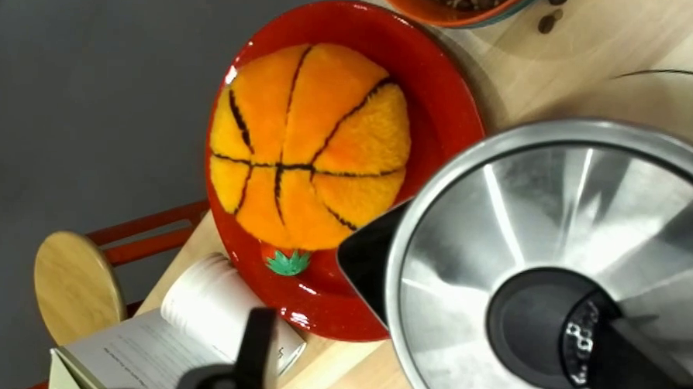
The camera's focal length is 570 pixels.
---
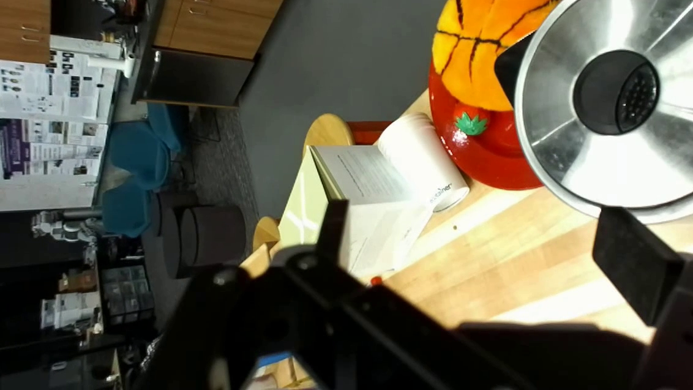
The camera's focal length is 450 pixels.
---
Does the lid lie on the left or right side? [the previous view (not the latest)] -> right
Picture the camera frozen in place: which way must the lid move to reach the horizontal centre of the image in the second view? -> left
